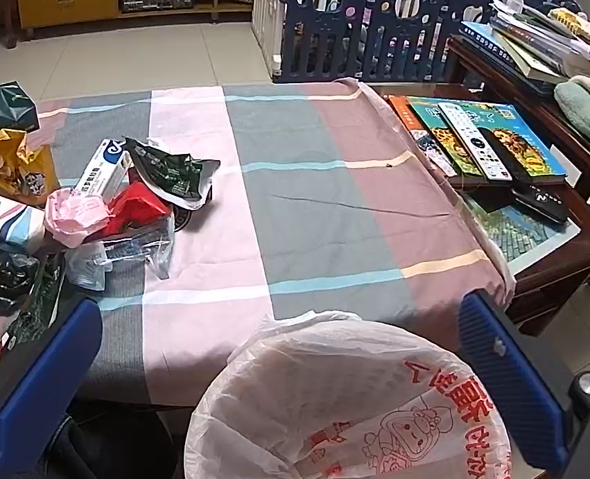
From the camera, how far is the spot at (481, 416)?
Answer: 0.363 m.
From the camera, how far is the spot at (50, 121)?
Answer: 0.623 m.
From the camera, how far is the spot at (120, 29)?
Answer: 2.163 m.
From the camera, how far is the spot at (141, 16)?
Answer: 2.319 m.
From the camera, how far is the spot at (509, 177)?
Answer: 0.588 m.
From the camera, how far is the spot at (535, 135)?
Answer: 0.730 m.
